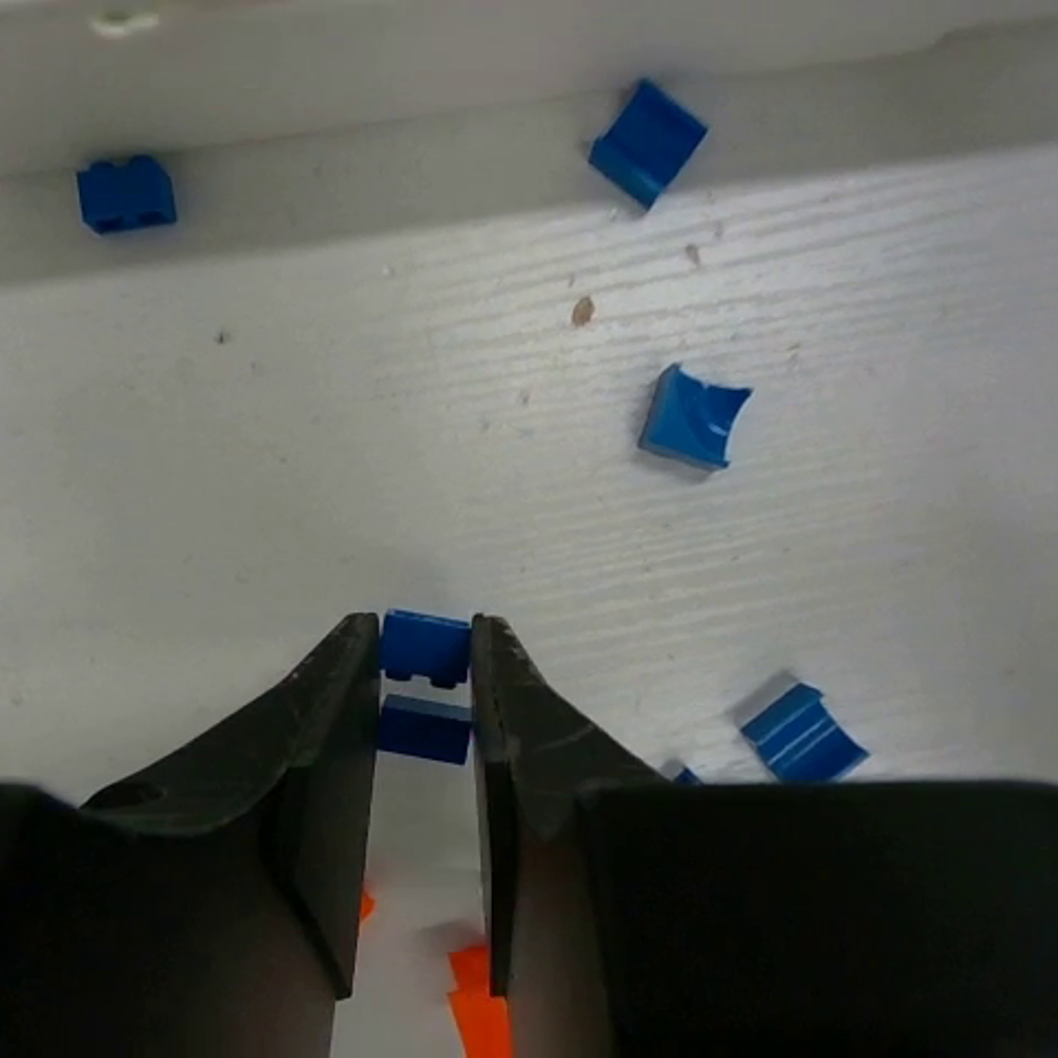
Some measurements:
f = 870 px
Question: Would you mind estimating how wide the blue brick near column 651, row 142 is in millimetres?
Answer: About 16 mm across.

